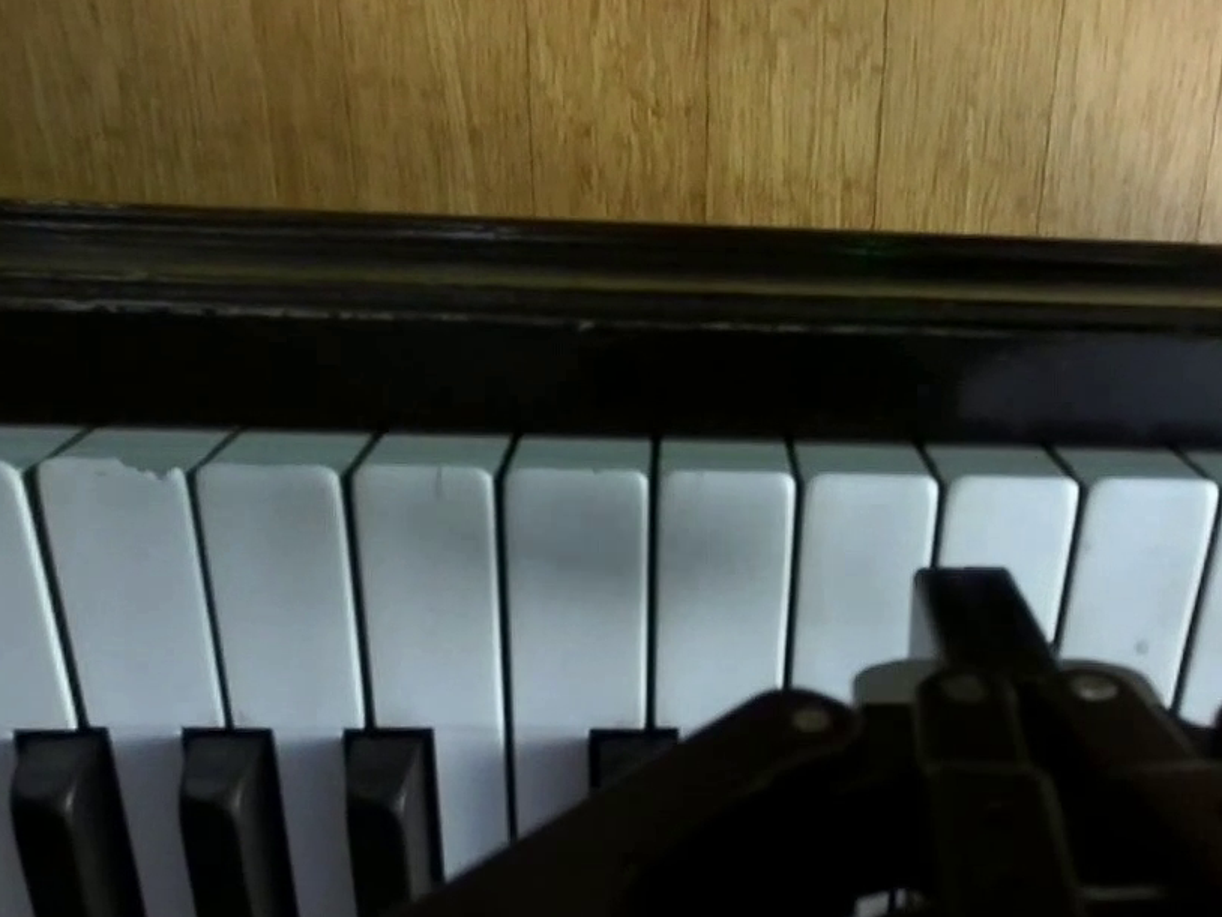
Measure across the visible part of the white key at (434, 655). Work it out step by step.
True size ≈ 2.2 cm
Edge pixels: (368, 655), (502, 655)
Apparent size = 502 - 368 = 134 px
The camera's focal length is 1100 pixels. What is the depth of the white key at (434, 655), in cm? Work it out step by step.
Depth = focal length × true size / apparent size = 1100 × 2.2 / 134 = 18.1 cm
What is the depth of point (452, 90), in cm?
84.0
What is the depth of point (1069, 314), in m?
0.194
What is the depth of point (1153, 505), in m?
0.183
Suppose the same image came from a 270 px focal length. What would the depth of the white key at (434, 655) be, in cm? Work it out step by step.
Depth = focal length × true size / apparent size = 270 × 2.2 / 134 = 4.4 cm
